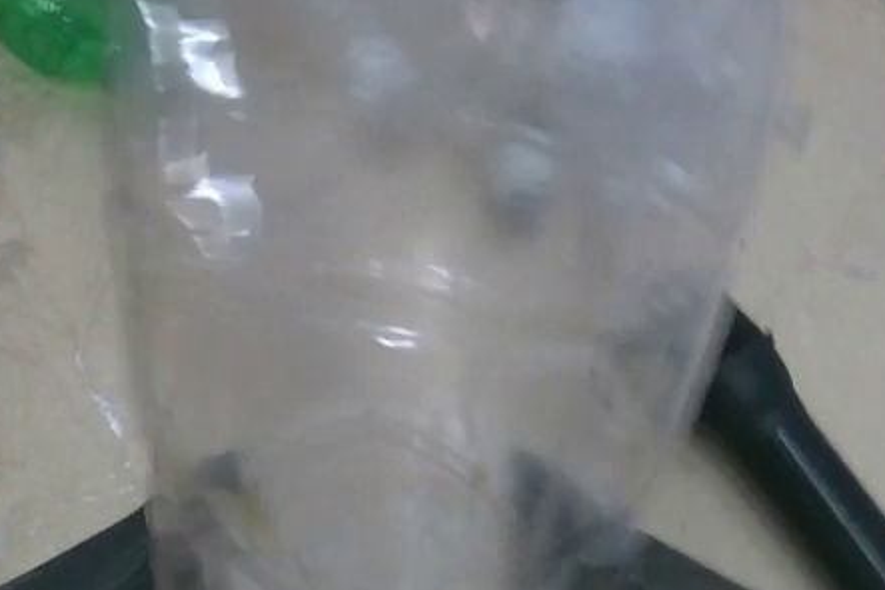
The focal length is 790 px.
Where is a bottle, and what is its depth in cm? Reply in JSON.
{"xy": [442, 131], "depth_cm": 37.0}
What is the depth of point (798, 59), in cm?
40.6
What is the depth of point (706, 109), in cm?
38.1
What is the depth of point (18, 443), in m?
0.336
